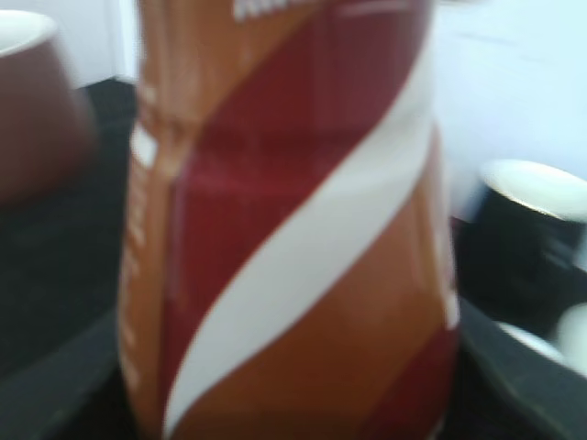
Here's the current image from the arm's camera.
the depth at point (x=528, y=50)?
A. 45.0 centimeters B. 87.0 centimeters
A
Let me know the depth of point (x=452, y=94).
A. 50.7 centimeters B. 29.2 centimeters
A
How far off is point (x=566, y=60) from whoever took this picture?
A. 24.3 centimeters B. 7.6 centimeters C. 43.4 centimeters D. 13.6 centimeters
C
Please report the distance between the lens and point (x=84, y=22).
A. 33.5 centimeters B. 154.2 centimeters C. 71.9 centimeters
C
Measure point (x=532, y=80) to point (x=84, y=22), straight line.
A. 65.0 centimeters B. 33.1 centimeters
A
